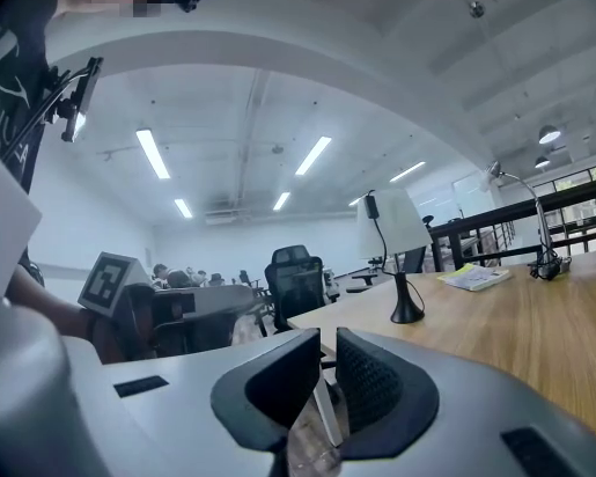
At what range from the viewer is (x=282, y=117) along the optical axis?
290.5cm

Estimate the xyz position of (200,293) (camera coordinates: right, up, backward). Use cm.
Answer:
(-9.8, -5.4, -16.4)

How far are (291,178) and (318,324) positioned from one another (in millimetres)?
4849

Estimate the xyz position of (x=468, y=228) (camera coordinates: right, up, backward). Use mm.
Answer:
(965, 66, -721)

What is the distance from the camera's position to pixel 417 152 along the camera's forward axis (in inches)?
161.61

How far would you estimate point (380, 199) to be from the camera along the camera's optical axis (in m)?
0.40

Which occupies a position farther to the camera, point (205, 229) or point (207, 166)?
point (205, 229)

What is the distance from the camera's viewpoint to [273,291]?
4.999ft

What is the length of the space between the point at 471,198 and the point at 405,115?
4113 millimetres

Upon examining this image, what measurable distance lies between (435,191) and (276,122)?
15.851 ft

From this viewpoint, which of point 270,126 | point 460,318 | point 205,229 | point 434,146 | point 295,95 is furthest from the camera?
point 205,229

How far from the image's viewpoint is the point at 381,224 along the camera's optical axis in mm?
386

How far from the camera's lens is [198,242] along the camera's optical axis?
5.36 metres

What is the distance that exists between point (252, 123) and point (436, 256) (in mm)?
3310

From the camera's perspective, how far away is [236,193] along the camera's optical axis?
16.632ft

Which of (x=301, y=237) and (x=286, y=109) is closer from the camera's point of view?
(x=286, y=109)

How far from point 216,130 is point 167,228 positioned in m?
4.06

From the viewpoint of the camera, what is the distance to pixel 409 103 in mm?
1200

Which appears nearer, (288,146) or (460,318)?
(460,318)

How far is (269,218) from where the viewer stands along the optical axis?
6.11 m

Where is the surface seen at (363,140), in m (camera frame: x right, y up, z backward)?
(1.545, 2.430, -3.775)

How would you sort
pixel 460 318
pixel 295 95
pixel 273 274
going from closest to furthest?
pixel 460 318
pixel 273 274
pixel 295 95

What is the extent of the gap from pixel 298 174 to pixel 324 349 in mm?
3755
